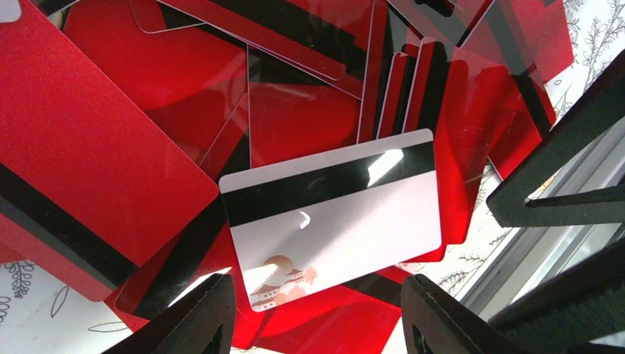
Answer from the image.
Measured from the fingertips, the red credit card near column 92, row 164 is 7.8 cm away.
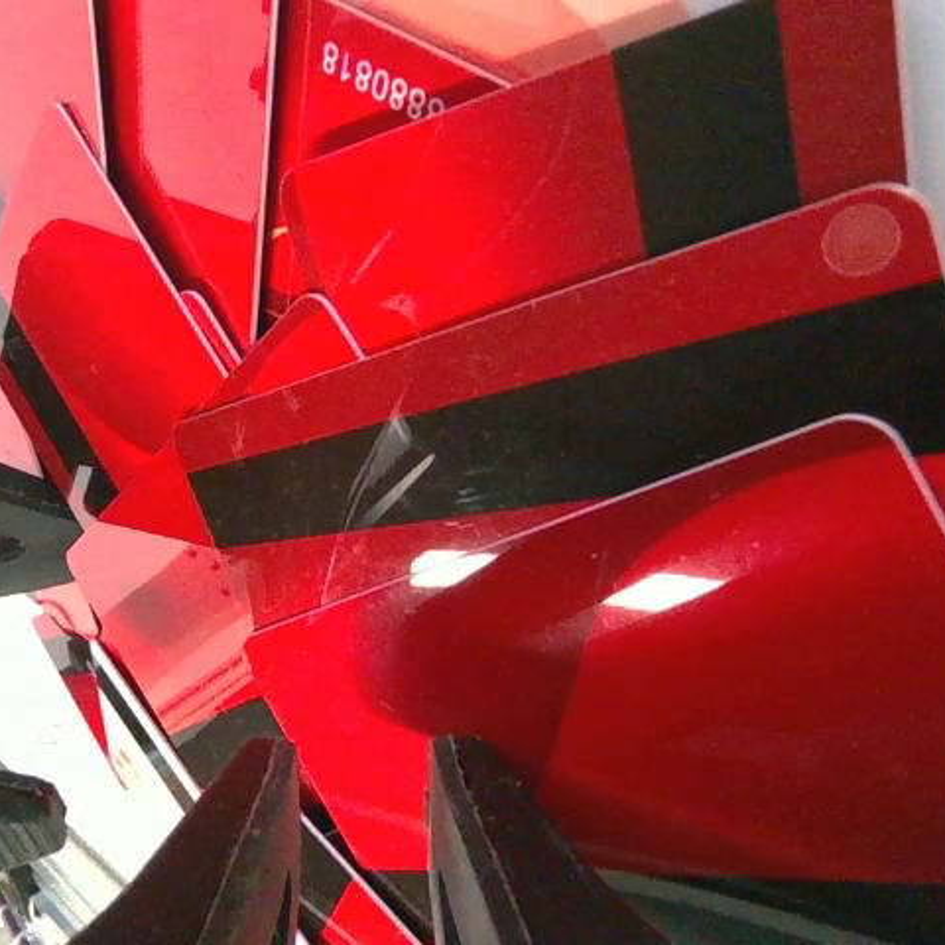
Measured from the fingertips, the red credit card near column 723, row 123 is 7.3 cm away.
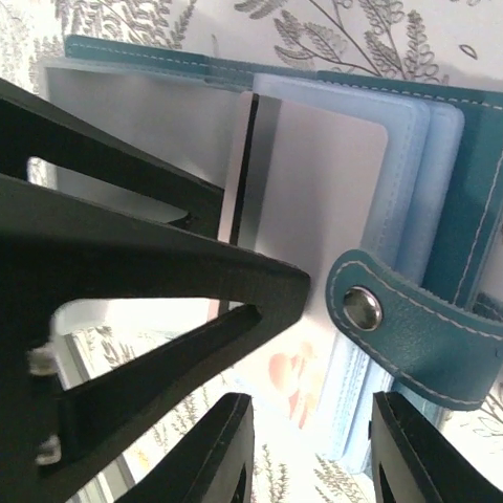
Measured from the fingertips, the card holder near column 472, row 322 is 3.8 cm away.
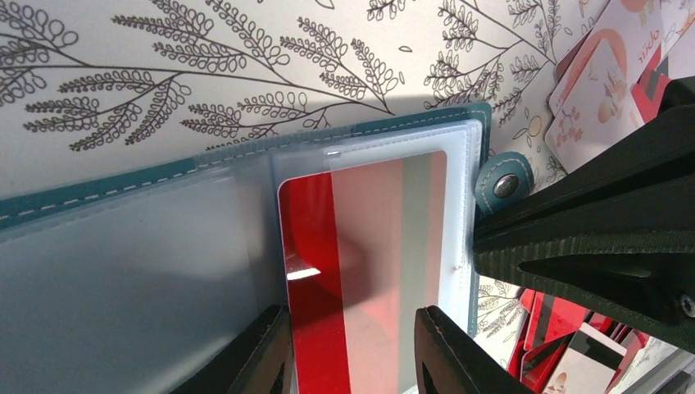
Measured from the fingertips, the card near column 599, row 116 is 15.7 cm away.
